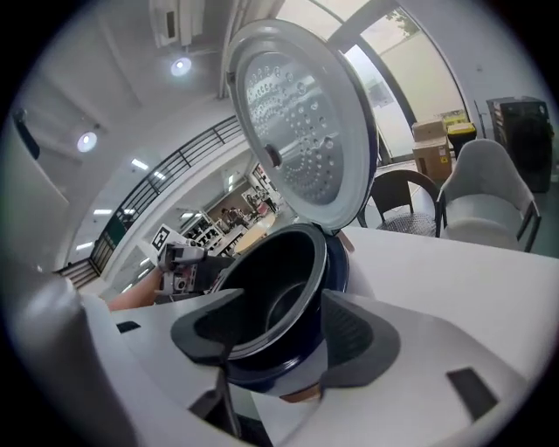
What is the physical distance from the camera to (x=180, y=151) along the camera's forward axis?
4003 millimetres

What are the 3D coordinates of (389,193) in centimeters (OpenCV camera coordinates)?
(83.8, -26.6, 84.6)

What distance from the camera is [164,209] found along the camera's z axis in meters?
3.926

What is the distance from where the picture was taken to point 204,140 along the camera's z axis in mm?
4292

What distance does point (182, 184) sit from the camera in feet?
13.211

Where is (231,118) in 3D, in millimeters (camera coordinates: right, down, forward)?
(-2065, -4626, 4488)

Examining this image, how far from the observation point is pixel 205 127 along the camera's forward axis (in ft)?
13.848

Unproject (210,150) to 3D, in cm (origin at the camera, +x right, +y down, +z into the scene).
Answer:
(-279.0, -304.6, 445.0)

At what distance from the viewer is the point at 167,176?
4.037 m

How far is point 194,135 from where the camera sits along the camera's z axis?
13.522 feet

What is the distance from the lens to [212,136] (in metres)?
4.386

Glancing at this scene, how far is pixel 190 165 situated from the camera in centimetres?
425.8
